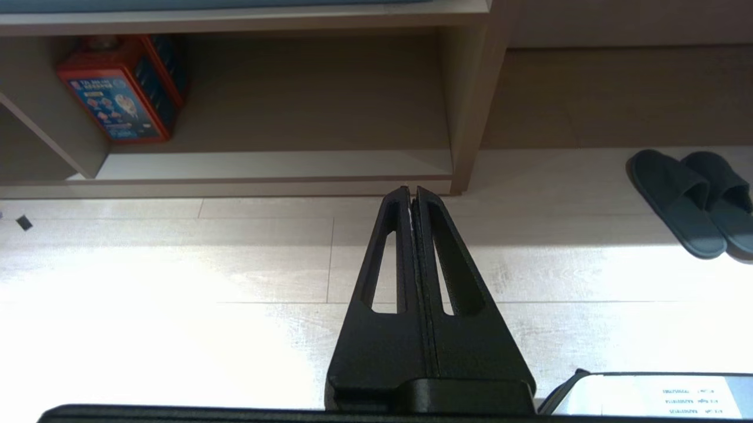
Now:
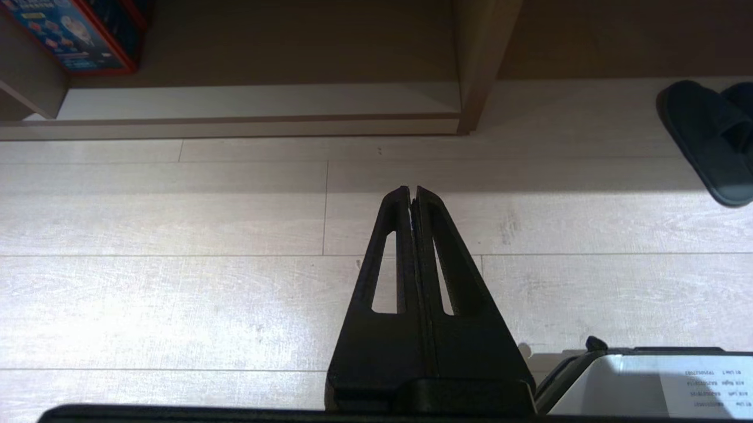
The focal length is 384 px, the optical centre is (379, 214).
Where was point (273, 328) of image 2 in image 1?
[279, 371]
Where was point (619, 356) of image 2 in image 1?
[600, 376]
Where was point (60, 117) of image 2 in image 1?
[98, 177]
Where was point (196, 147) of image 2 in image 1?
[215, 205]
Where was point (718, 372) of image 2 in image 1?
[693, 391]
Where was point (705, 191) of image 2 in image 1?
[678, 244]
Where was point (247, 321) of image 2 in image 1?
[256, 363]
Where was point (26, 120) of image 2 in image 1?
[68, 179]
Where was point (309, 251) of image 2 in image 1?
[314, 299]
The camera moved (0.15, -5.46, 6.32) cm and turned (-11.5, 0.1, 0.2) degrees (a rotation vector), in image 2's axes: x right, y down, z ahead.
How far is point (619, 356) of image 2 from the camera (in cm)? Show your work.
In image 1: (600, 376)
Lens distortion: small
With the camera's turn undone = (600, 376) rotated by (11.5, -0.1, -0.2) degrees = (586, 290)
Shift in y = 290 - 356 = -66 px
Pixels from centre = 290 - 214 = 76 px
Depth = (focal length * move down - pixels from centre * move ahead) / shift = (384 * (-5.46) - 76 * 6.32) / (-66) = (-2096.64 - 480.32) / (-66) = -2576.96 / (-66) = 39.0 cm
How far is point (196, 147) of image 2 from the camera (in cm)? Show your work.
In image 1: (215, 205)
Lens distortion: small
With the camera's turn undone = (215, 205) rotated by (11.5, -0.1, -0.2) degrees = (210, 127)
Shift in y = 127 - 147 = -20 px
Pixels from centre = 127 - 214 = -87 px
Depth = (focal length * move down - pixels from centre * move ahead) / shift = (384 * (-5.46) - (-87) * 6.32) / (-20) = (-2096.64 - (-549.84)) / (-20) = -1546.8 / (-20) = 77.3 cm
